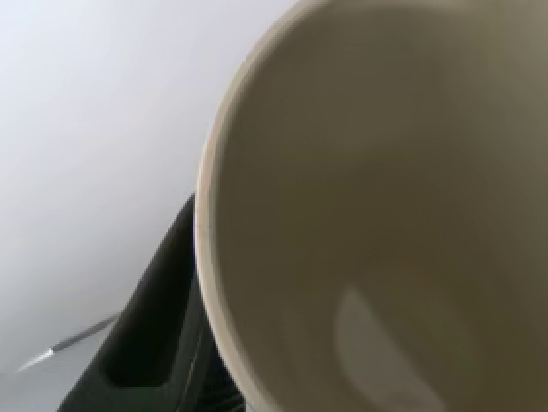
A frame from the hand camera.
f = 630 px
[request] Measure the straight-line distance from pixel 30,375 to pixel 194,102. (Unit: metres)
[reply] 0.201 m.
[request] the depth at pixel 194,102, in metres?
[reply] 0.324 m.
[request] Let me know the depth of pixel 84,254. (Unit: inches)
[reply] 14.6 in.
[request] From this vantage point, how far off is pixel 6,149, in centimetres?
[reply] 30.1 cm.
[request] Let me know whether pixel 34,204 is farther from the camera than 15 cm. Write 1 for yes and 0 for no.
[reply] 1
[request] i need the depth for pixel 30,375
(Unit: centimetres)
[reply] 40.3 cm.
